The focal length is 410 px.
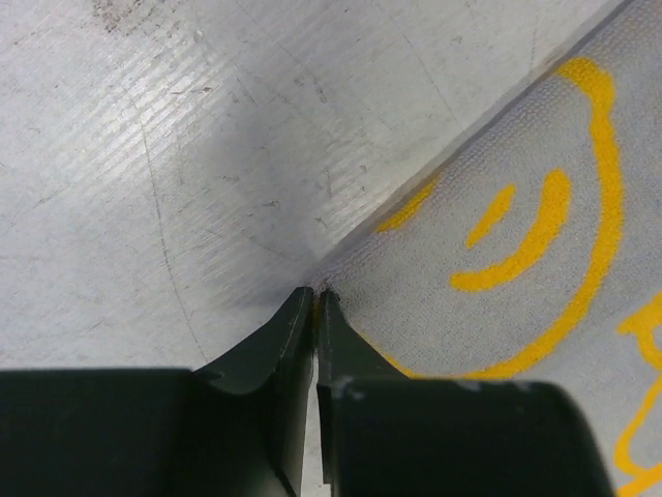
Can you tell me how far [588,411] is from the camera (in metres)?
0.199

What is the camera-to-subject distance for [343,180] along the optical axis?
0.444 feet

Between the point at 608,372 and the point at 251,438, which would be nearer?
the point at 251,438

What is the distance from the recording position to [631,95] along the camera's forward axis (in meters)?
0.135

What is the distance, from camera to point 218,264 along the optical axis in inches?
5.57

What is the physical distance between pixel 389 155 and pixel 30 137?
0.352 ft

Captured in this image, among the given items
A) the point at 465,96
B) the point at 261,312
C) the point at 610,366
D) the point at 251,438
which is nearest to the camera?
the point at 251,438

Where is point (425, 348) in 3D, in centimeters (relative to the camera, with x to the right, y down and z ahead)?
(4.0, 4.0, 17.0)

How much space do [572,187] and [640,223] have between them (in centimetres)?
3.6

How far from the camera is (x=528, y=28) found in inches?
4.85

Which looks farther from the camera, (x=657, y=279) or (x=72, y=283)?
(x=657, y=279)

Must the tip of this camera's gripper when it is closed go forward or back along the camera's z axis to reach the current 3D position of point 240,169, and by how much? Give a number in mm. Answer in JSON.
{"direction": "back", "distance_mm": 21}

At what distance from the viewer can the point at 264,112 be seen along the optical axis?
4.82 inches

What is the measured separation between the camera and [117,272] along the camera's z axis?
13.7 cm

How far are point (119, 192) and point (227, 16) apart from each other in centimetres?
6.1

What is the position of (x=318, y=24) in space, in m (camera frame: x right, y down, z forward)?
(-0.003, -0.065, 0.114)

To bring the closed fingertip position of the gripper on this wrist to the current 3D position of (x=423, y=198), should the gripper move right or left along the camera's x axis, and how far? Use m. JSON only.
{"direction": "right", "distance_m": 0.038}

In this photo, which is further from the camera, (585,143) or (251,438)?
(585,143)

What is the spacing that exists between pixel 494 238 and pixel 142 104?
0.127 m

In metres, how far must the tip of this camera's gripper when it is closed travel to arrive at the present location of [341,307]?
0.013

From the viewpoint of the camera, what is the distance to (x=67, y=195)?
0.124 metres

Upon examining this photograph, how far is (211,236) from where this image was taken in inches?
5.39

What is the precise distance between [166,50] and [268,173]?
44mm

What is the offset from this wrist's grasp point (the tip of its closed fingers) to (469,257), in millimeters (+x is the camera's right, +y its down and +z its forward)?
(58, -16, 5)

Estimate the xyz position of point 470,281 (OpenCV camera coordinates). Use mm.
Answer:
(55, 11, 159)

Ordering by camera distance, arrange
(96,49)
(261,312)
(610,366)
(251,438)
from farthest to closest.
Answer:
1. (610,366)
2. (261,312)
3. (96,49)
4. (251,438)

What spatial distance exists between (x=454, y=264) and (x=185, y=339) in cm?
10.5
